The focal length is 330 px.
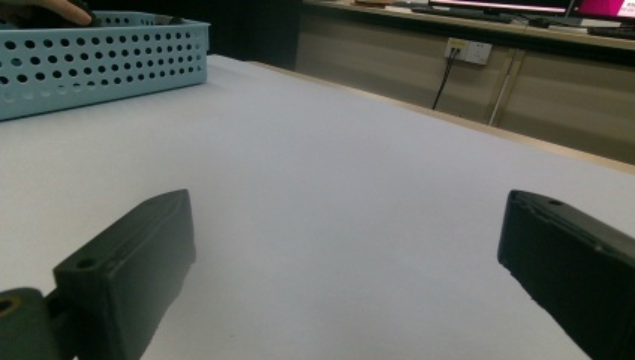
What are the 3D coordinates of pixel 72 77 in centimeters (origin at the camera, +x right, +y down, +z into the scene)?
(-26.7, -11.2, 35.4)

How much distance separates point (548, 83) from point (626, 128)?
0.296 metres

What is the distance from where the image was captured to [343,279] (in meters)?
0.192

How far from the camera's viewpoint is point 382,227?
0.237m

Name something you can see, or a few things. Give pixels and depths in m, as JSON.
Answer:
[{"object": "basket", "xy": [96, 62], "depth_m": 0.366}]

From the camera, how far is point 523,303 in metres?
0.188

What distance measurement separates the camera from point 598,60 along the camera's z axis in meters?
1.119

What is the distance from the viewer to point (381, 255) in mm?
212

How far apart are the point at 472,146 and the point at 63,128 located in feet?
1.450

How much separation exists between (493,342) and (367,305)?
65 mm

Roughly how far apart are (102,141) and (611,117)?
1.533 metres

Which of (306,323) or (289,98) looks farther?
(289,98)

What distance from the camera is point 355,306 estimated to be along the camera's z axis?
17.6cm

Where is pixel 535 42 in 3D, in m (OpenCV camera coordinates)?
(0.805, -0.503, 1.190)

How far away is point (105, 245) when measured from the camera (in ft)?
0.199

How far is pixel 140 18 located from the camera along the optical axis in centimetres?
54.9

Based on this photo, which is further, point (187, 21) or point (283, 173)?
point (187, 21)

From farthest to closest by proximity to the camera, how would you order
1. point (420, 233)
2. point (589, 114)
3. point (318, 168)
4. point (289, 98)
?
point (589, 114)
point (289, 98)
point (318, 168)
point (420, 233)
